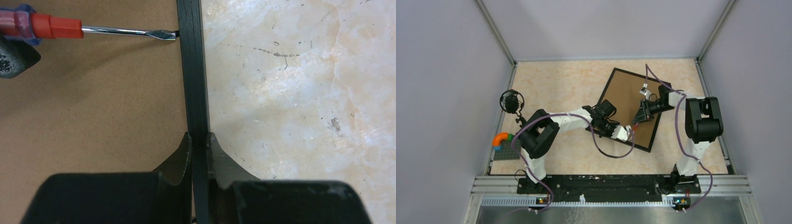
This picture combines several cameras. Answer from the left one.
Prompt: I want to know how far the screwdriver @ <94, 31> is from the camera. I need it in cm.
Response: Somewhere near 13.9 cm.

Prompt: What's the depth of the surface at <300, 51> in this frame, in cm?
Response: Looks like 14.3 cm.

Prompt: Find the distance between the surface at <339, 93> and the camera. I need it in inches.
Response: Close to 5.7 in.

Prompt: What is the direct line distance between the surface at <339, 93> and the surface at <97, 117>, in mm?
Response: Somewhere around 187 mm.

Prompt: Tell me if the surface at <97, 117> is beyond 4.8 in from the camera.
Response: yes

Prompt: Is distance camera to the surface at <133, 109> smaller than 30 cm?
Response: yes

